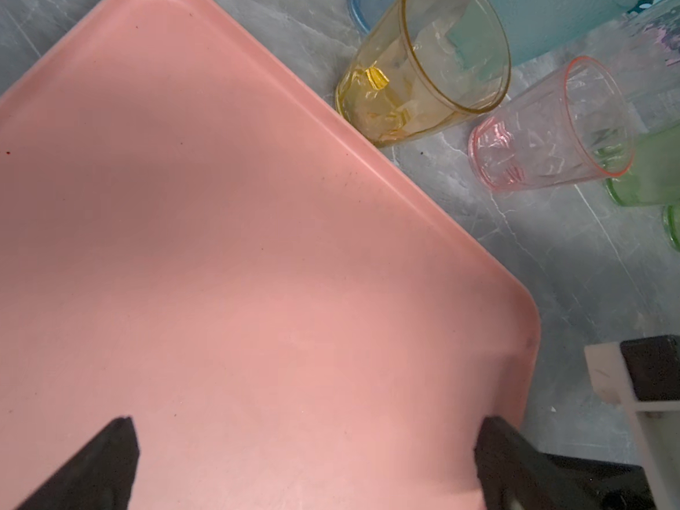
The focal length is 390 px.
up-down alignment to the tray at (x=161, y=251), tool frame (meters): down: 0.025
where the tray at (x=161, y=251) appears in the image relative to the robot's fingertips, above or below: above
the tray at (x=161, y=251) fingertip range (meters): 0.151
